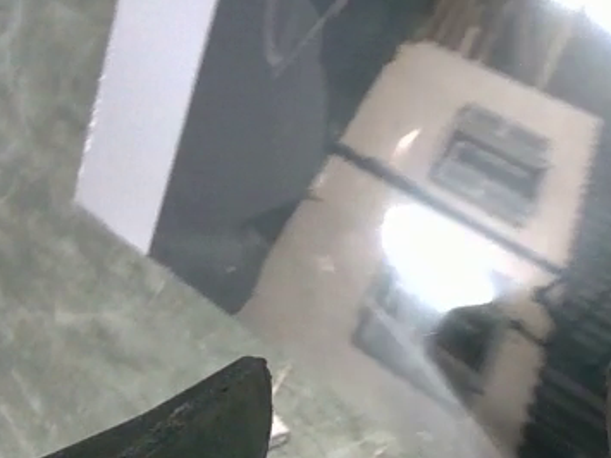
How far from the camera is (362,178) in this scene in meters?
0.185

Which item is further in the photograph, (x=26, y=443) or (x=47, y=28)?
(x=26, y=443)

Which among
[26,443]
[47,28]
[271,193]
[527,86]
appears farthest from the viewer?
[26,443]

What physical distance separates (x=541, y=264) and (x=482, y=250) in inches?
0.57

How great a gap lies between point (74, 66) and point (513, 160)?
158 mm

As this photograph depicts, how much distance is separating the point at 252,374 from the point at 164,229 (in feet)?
0.349

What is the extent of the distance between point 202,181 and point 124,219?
0.038 metres

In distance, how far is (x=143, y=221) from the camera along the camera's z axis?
0.242m

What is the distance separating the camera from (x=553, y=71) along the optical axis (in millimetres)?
150

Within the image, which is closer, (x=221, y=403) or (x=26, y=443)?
(x=221, y=403)

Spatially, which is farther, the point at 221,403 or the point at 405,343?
the point at 405,343

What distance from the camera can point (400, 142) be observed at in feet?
0.579

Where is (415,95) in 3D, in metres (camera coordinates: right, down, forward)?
(0.026, -0.031, 0.173)

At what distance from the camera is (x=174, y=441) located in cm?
10.3

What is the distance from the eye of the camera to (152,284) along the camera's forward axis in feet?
0.796

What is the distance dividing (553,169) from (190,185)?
11.2 centimetres

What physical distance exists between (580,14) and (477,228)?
5.0 centimetres

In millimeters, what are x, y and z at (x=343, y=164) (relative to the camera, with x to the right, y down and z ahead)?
(10, -16, 188)

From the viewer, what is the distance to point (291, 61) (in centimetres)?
19.7

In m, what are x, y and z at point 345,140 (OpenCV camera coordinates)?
(0.010, -0.022, 0.187)

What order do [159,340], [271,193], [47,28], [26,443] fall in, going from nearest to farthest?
[271,193], [159,340], [47,28], [26,443]

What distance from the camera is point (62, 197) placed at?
0.880 feet

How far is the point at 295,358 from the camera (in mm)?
206
